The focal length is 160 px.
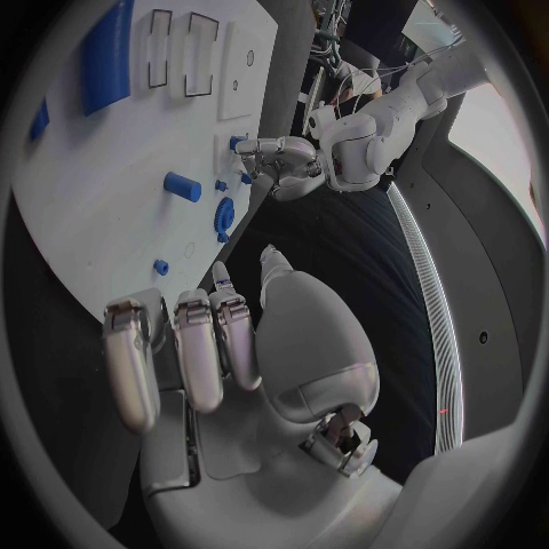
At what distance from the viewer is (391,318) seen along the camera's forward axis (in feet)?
2.707

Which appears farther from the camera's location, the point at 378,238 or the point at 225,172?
the point at 378,238

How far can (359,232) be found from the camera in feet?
3.966

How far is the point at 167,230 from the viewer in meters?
0.149

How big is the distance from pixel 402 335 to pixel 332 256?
0.666 metres

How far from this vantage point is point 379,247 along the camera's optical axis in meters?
1.186

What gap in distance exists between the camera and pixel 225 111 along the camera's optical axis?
6.30 inches

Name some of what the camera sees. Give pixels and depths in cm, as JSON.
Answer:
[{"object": "tiny blue peg", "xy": [160, 267], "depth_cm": 13.9}]

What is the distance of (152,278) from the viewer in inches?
5.68

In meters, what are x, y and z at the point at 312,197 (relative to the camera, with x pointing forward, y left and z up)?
(1.293, -0.383, 0.567)

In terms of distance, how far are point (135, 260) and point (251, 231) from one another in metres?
0.812

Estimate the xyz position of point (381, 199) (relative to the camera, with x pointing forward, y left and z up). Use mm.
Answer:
(2013, -1821, 995)

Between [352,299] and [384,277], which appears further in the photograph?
[384,277]

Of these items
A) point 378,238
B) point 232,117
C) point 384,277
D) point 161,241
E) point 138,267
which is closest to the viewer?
point 138,267

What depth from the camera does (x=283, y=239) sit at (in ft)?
3.052

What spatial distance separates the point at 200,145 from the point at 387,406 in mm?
1065

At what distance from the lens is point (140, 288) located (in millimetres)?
127

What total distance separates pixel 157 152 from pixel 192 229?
0.392ft
